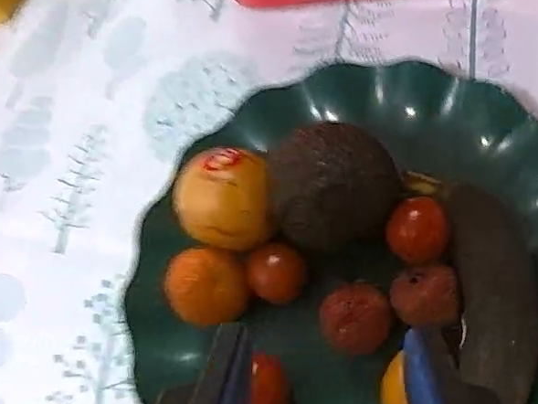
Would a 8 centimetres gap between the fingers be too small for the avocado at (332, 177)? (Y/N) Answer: N
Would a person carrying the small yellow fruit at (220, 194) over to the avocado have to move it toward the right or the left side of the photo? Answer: right
